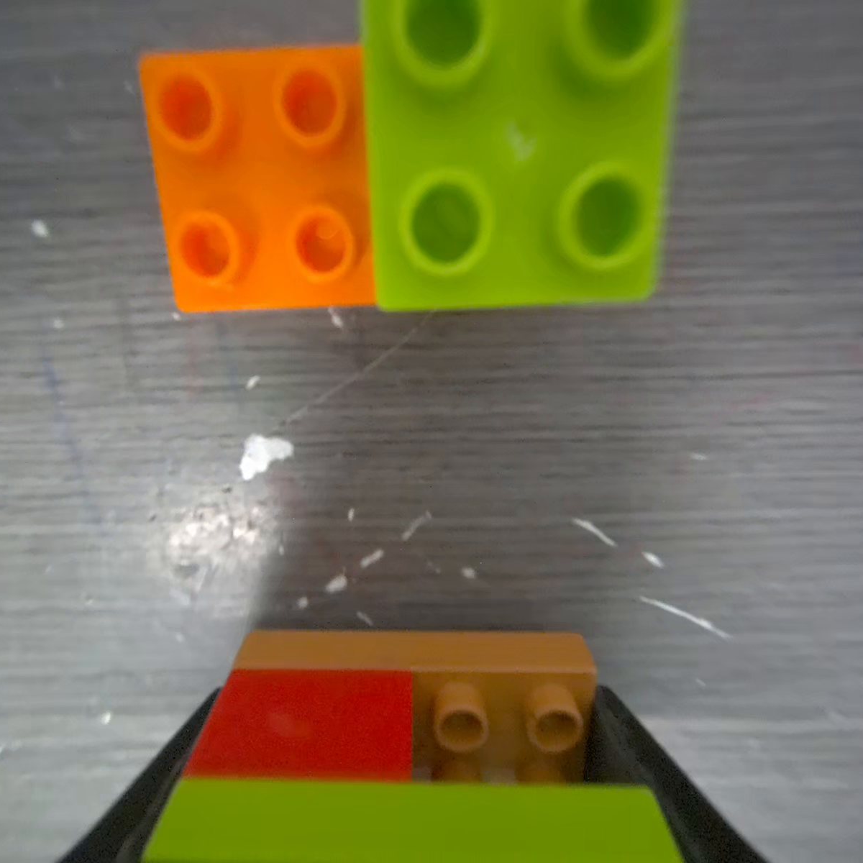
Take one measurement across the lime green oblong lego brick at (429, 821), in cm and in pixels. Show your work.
Actual size ≈ 6.3 cm
Opposite edges: (159, 821), (664, 821)
Size in the image = 664 - 159 = 505 px
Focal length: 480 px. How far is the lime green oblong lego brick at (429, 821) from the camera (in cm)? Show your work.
Depth = focal length · actual size / size in the image = 480 · 6.3 / 505 = 6.0 cm
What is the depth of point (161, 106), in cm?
6.2
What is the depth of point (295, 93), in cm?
6.1
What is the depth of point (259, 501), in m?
0.09
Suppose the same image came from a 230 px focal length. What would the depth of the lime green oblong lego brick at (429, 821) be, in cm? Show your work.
Depth = focal length · actual size / size in the image = 230 · 6.3 / 505 = 2.9 cm
